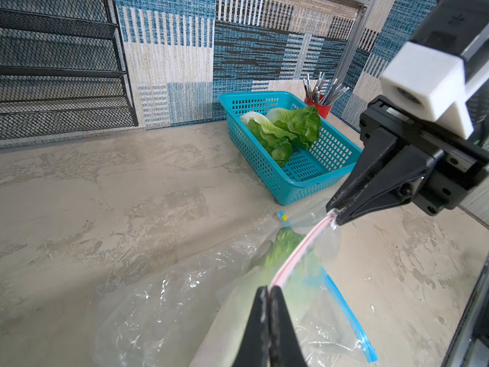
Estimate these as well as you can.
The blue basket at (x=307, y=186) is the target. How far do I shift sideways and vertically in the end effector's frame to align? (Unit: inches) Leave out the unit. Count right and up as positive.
(2.7, -3.7)
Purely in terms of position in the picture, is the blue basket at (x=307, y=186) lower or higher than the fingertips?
higher
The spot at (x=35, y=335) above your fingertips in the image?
no
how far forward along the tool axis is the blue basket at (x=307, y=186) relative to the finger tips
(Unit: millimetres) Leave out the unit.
269
